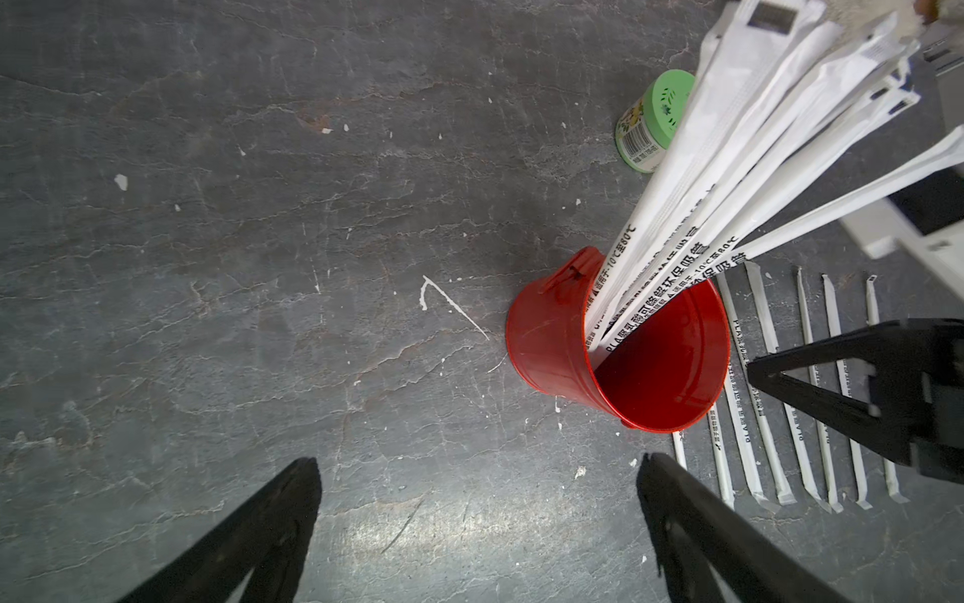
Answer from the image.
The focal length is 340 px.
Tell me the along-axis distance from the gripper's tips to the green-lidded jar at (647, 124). ~251 mm.
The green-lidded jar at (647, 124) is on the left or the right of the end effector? Right.
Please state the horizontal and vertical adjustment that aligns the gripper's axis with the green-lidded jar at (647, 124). 141 mm right and 75 mm up.
